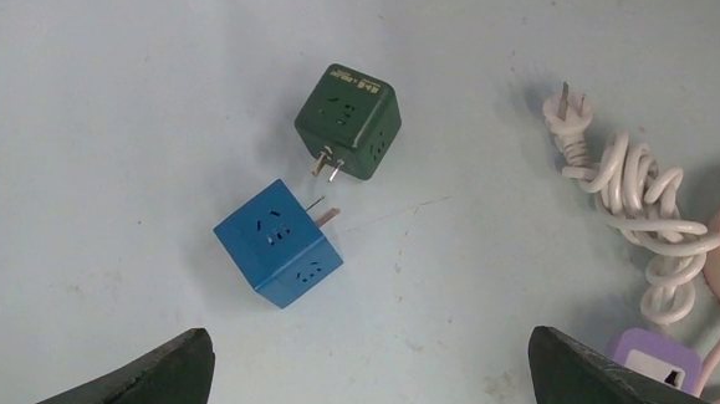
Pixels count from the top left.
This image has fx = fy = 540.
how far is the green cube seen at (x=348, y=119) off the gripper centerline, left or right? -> left: 1.8 cm
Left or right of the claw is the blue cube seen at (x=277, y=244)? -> left
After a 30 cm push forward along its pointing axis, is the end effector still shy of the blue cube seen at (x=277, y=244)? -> no
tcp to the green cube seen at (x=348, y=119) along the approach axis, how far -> 24.0 cm
